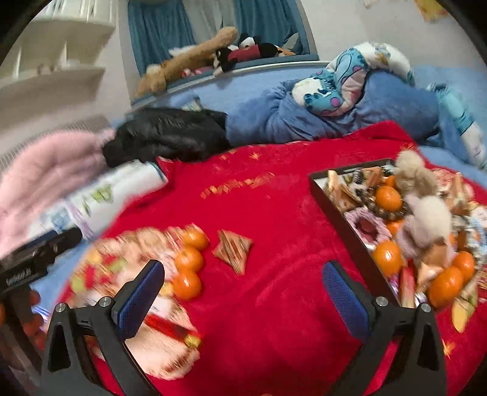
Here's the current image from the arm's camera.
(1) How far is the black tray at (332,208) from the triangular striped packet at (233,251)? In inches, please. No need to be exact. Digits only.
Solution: 6
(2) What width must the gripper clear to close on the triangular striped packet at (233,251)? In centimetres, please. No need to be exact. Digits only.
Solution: 4
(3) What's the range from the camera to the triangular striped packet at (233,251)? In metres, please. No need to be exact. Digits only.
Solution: 0.23
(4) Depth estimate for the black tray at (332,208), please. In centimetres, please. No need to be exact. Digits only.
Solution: 25
